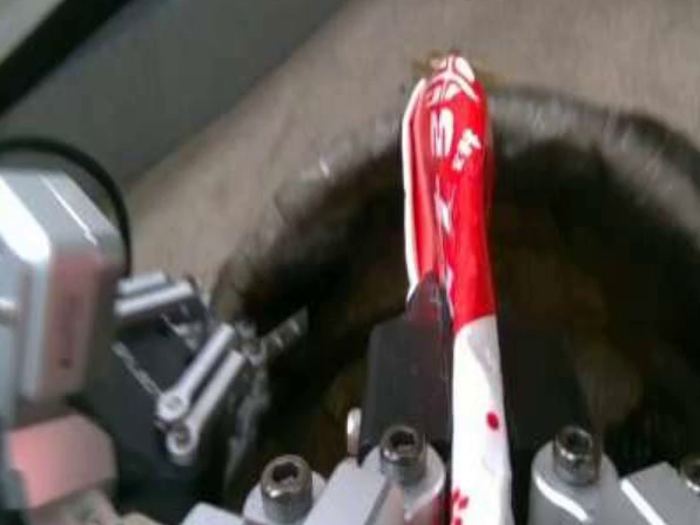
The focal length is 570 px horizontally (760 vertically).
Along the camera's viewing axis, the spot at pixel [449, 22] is 102.3 cm out.
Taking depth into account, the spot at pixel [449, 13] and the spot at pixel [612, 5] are 27.8 cm apart.
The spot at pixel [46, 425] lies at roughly 26.3 cm from the camera.
